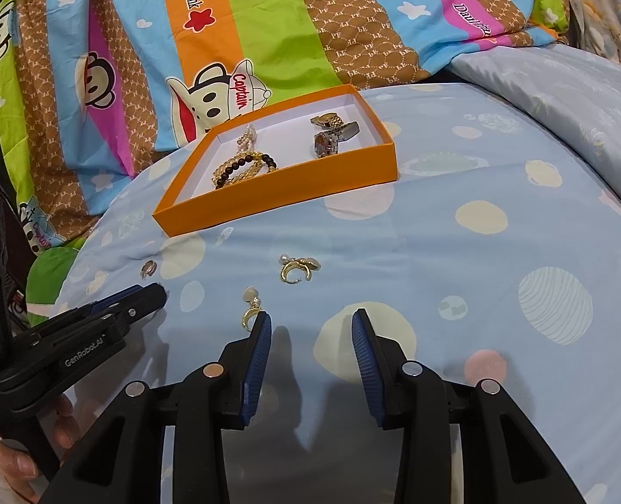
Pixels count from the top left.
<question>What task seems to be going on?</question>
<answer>A gripper seems to be picking up small pieces of jewelry, perhaps to put them in the orange box.</answer>
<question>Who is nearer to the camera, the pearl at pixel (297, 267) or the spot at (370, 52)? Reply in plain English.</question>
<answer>The pearl at pixel (297, 267), by the look of it.</answer>
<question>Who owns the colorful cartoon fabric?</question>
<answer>Can't tell from the photo.</answer>
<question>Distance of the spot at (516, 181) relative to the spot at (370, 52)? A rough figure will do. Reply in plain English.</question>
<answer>Around 37 centimetres.</answer>
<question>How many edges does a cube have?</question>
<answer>A cube has 12 edges.</answer>
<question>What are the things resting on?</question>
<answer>They are on a light blue sheet with a pattern of pale spots.</answer>
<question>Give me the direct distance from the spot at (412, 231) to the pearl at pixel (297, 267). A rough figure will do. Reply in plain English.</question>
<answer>7 centimetres</answer>
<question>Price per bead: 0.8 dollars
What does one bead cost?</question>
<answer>0.8 dollars</answer>
